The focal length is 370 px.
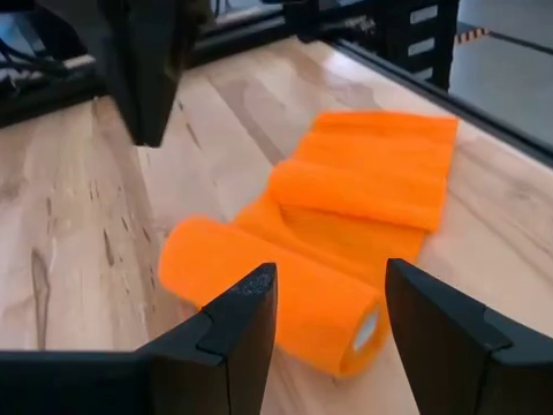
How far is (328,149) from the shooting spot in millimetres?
263

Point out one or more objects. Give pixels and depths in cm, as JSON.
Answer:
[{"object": "roll", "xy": [317, 303], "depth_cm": 14.0}]

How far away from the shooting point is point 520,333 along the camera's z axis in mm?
60

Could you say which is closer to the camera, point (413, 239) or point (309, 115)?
point (413, 239)

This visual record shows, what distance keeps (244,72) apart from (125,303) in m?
0.295

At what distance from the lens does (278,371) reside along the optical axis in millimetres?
156

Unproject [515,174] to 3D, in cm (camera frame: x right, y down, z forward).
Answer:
(14.4, -2.0, 21.4)

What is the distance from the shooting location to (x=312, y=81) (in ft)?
1.194

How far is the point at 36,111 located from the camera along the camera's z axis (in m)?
0.417

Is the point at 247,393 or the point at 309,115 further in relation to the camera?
the point at 309,115

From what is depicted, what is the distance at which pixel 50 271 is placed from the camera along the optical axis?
0.231 metres

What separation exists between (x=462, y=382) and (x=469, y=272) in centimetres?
12.4

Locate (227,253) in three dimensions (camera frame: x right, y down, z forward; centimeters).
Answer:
(-2.2, 2.1, 17.0)

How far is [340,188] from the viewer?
0.215 metres

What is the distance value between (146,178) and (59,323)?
12.2cm

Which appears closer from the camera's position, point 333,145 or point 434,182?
point 434,182

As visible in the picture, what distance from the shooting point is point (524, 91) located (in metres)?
1.752

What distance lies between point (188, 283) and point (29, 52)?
0.417m
